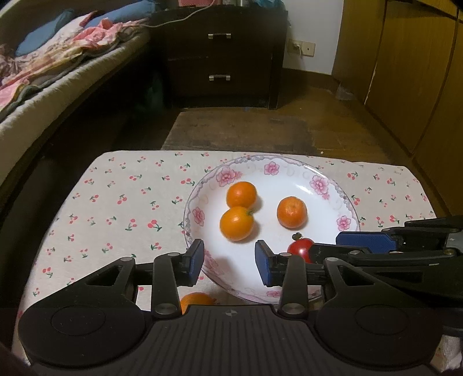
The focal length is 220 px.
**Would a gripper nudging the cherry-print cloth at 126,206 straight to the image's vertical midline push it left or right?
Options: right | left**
right

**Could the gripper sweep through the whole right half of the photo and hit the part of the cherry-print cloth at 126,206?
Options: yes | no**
no

